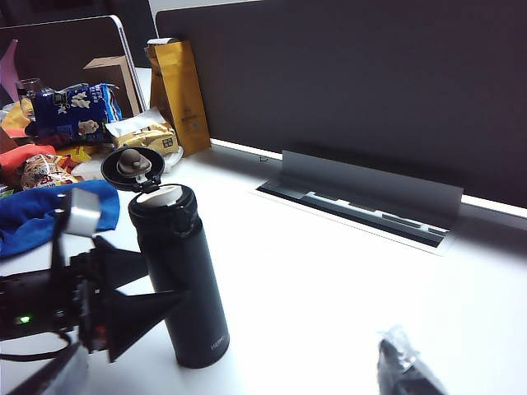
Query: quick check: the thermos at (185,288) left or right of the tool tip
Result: Left.
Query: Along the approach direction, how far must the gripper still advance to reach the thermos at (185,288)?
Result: 8 inches.
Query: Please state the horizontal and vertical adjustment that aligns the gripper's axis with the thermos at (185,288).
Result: 3 inches left; 7 inches down.
